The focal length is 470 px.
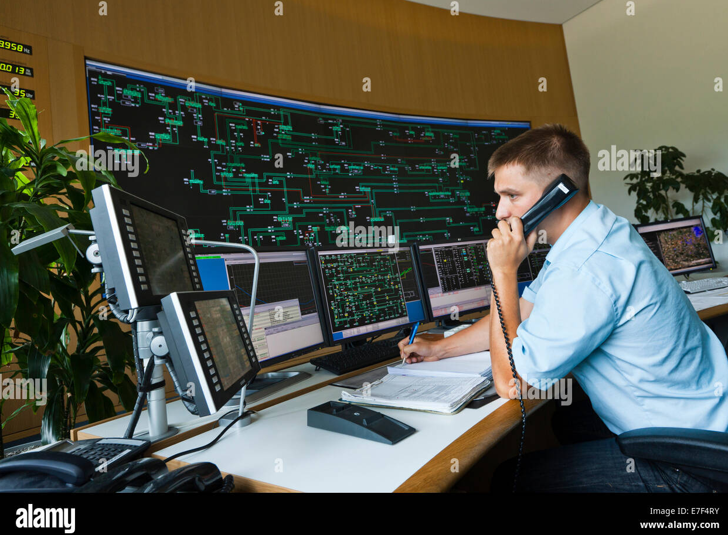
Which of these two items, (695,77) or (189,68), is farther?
(695,77)

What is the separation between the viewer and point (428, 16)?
4194 millimetres

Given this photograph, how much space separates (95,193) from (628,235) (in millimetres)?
1127

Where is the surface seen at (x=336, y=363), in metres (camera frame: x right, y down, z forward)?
(-0.09, 0.32, 1.59)

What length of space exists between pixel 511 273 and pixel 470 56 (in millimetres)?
3735

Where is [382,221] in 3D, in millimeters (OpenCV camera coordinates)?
(141, -353, 3569)

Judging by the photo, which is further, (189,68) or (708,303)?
(189,68)

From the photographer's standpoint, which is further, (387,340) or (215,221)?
(215,221)

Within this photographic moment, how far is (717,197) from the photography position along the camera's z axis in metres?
3.84

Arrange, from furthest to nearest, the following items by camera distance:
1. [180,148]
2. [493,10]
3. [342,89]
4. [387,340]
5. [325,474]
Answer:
1. [493,10]
2. [342,89]
3. [180,148]
4. [387,340]
5. [325,474]

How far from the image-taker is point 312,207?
319 cm

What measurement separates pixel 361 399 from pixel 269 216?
1.99 m

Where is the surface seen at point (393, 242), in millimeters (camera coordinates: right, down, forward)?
(123, -107, 1980)

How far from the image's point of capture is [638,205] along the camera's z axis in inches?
165

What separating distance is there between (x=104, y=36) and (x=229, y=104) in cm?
71

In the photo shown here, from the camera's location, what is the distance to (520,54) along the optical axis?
4687 millimetres

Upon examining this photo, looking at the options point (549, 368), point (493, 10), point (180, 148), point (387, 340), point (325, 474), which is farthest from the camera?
point (493, 10)

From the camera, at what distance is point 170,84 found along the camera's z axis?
2639 mm

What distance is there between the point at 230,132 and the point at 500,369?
2.31m

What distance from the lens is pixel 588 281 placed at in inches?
38.9

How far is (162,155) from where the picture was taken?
2.54m

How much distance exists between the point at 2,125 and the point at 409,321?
157 cm

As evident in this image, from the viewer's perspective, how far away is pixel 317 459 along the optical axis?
85 cm
